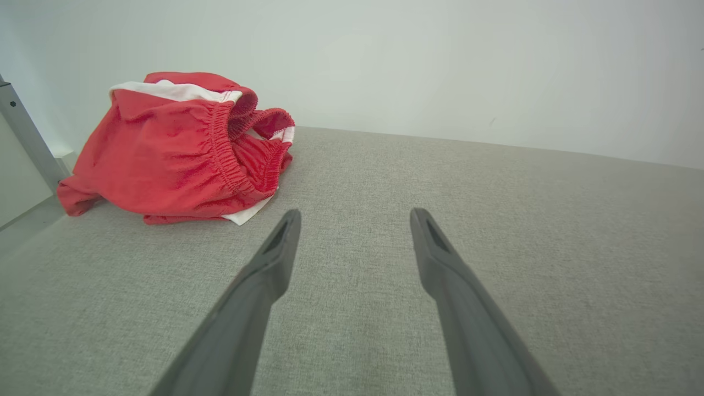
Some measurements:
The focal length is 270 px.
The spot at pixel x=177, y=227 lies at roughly 24.8 centimetres from the camera.
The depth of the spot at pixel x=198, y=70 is 61.2 centimetres.
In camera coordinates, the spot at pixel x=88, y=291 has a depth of 19.7 centimetres.
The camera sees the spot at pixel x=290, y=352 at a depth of 17.2 centimetres.
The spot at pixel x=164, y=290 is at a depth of 20.0 centimetres.
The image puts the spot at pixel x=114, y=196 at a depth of 22.8 centimetres.
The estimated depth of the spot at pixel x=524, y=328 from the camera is 18.6 centimetres.
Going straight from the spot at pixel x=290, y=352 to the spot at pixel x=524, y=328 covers 16.6 centimetres.
